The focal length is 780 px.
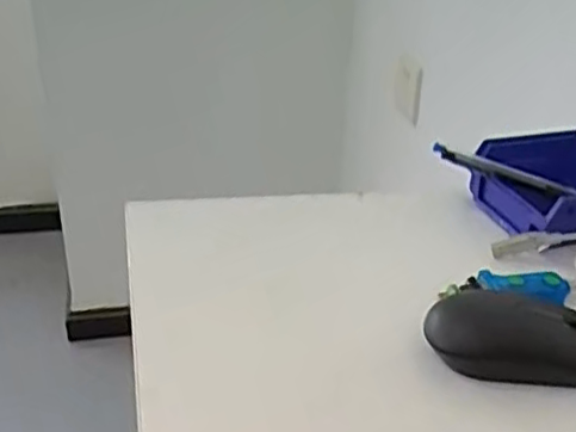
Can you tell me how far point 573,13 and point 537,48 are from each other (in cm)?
6.4

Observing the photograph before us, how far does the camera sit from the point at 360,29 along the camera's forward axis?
1.159m

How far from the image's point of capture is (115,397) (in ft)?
5.466

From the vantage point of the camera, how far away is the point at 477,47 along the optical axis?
3.531 feet

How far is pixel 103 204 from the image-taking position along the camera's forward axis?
122.6cm

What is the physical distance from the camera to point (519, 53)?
108.1 cm

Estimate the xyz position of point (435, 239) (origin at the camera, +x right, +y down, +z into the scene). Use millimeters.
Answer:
(124, 20, 652)

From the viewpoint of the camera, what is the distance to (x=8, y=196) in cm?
176.6

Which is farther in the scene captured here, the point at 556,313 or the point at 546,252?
the point at 546,252

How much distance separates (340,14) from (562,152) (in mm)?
600

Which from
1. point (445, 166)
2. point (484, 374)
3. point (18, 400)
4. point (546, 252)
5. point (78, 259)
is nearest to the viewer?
point (484, 374)

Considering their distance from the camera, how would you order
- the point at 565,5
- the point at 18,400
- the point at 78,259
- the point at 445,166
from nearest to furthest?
1. the point at 445,166
2. the point at 565,5
3. the point at 78,259
4. the point at 18,400

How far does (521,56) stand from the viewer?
1.083 m

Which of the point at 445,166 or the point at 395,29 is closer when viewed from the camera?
the point at 445,166

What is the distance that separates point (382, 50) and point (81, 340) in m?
0.873

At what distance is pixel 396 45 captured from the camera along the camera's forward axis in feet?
3.591

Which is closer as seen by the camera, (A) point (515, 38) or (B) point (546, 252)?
(B) point (546, 252)

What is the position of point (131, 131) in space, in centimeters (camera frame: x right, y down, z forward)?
(-18.6, -10.0, 93.9)

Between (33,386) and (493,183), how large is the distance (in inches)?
53.66

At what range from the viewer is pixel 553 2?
3.465ft

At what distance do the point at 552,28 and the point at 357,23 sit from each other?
0.280 meters

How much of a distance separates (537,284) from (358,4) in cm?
69.8

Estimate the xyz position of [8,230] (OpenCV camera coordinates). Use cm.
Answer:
(-65.8, 3.5, 186.7)
